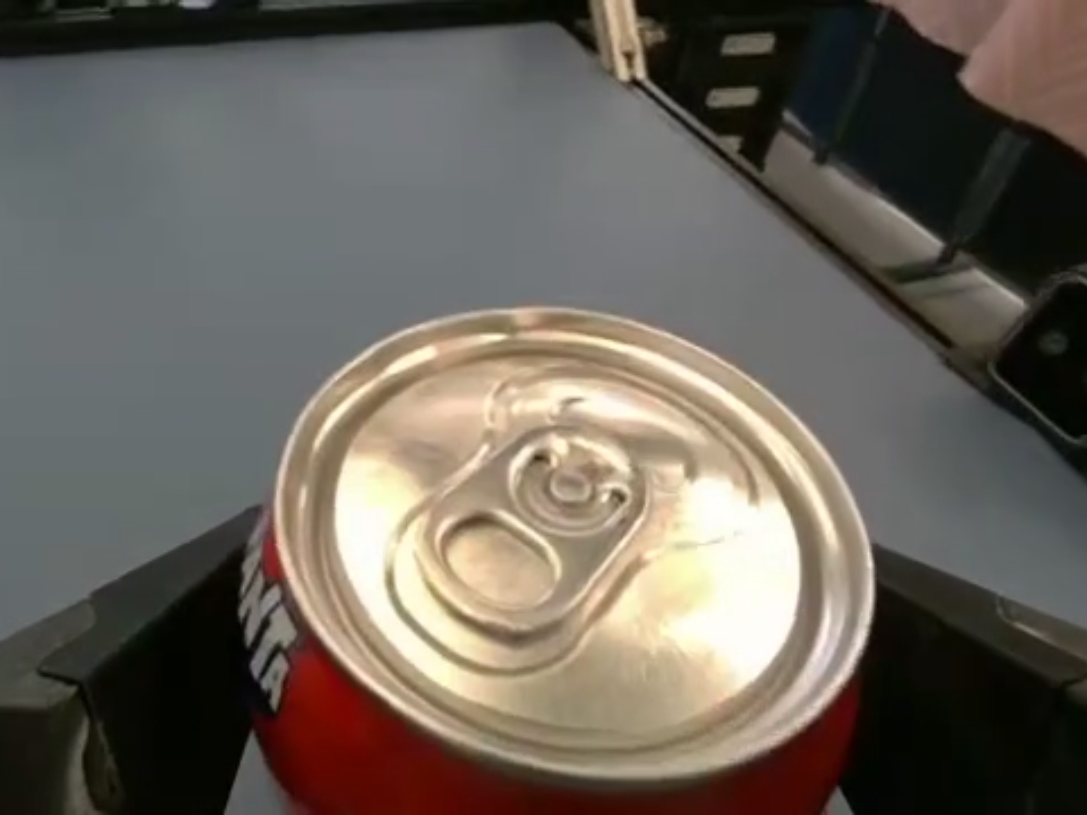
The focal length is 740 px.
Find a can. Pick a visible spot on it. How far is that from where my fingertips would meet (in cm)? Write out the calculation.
Where the fingertips would meet: at (519, 542), depth: about 11.0 cm
Can: at (558, 603), depth: about 6.6 cm
Forward = object depth - fingertip depth = 6.6 - 11.0 = -4.4 cm
Right of the fingertips: about 0.0 cm
Down from the fingertips: about -0.2 cm
Straight-line distance = sqrt(forward^2 + right^2 + down^2) = sqrt((-4.4)^2 + 0.0^2 + (-0.2)^2) = 4.4 cm
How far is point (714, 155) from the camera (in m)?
0.393
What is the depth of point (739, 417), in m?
0.083
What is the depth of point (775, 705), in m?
0.062
